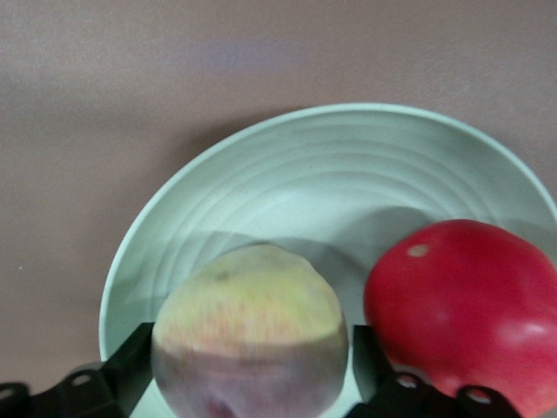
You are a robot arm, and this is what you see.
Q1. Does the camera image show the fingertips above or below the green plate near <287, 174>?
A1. below

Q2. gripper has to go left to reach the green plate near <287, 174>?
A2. no

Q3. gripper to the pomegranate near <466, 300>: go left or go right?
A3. right

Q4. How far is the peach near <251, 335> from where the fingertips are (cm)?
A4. approx. 5.2cm

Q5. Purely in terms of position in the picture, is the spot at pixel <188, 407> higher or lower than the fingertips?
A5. lower

